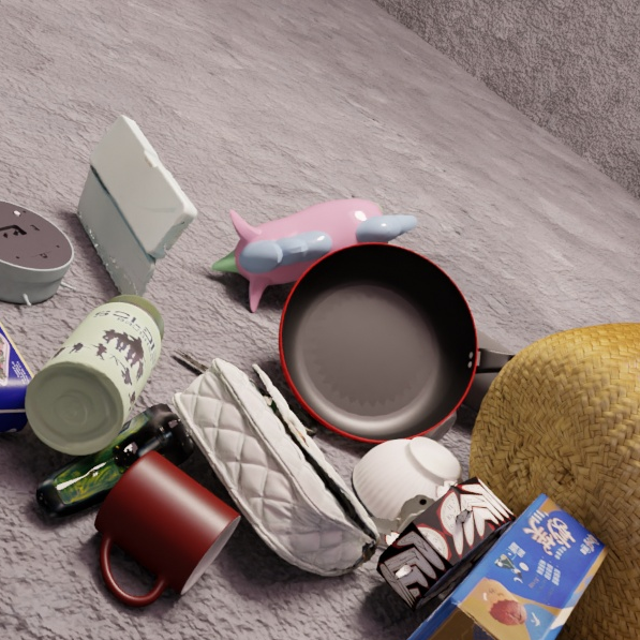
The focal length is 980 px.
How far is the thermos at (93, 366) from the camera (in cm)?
83.2
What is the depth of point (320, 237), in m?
1.11
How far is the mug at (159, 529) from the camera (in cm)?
72.4
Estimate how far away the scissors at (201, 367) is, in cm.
96.9
